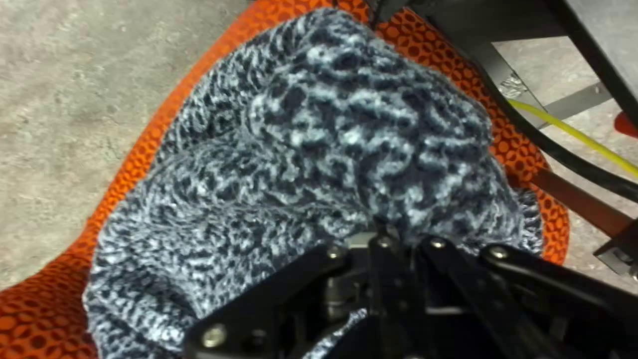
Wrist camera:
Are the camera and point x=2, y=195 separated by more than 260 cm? no
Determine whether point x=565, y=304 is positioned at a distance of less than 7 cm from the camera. no
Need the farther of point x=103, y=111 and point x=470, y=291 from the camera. Point x=103, y=111, by depth.
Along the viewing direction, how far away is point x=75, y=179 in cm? 105.9 cm.
